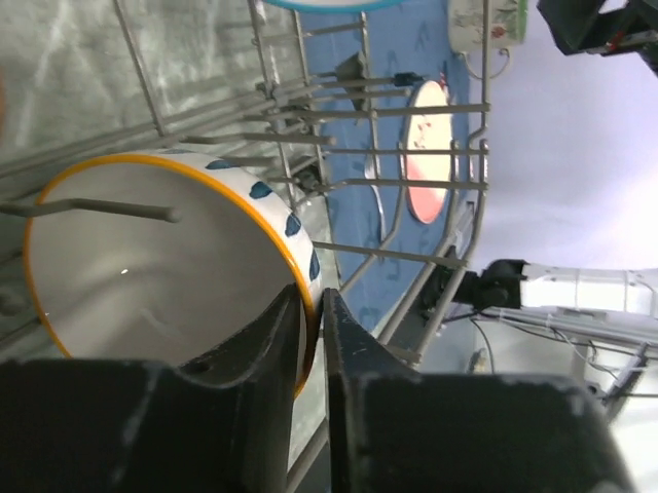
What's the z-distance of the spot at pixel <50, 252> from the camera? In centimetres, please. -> 16.1 cm
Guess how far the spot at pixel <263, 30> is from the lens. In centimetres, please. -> 29.8 cm
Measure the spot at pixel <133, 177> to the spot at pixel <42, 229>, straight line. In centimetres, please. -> 4.6 cm
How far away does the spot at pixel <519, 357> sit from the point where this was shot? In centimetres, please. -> 116.0 cm
